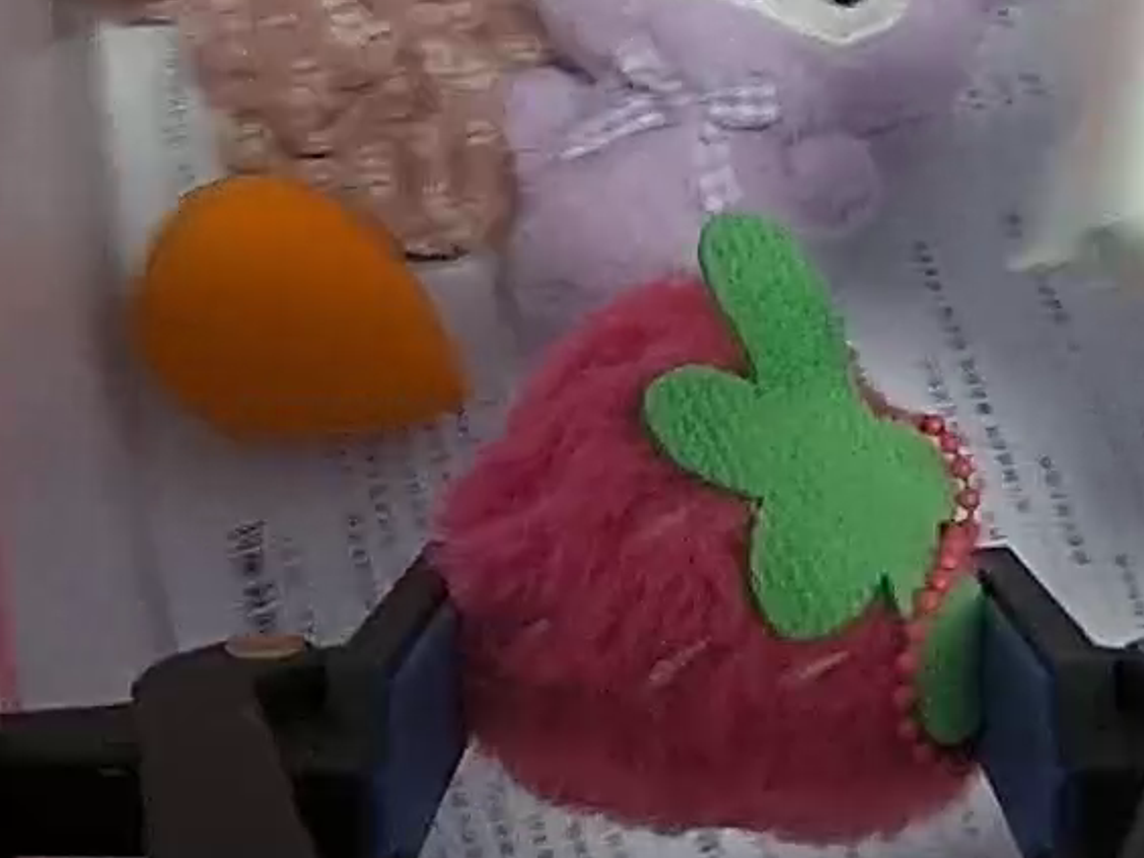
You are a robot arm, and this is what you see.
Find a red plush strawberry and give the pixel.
(698, 601)
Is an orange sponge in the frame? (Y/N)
Y
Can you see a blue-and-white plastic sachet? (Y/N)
N
